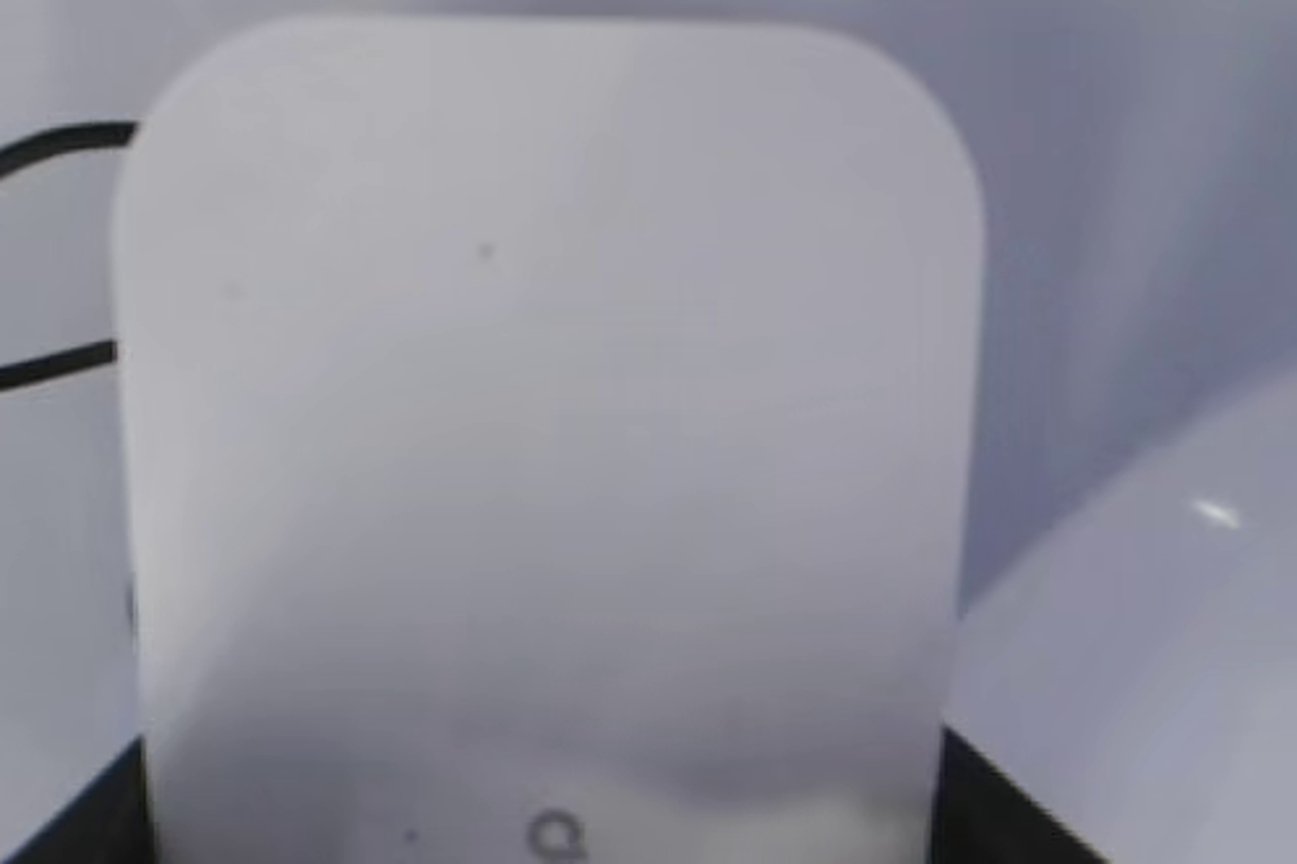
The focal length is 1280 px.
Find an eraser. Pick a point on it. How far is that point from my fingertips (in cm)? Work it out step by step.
Where the fingertips would meet: at (544, 792), depth ≈ 12.1 cm
Eraser: at (538, 468), depth ≈ 9.1 cm
Forward = object depth − fingertip depth = 9.1 − 12.1 = -3.0 cm
Right of the fingertips ≈ 0.0 cm
Down from the fingertips ≈ -2.9 cm
Distance = √(forward² + right² + down²) = √((-3.0)² + 0.0² + (-2.9)²) = 4.2 cm
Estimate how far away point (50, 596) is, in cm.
13.7
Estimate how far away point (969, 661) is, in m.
0.14
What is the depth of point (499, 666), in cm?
9.4
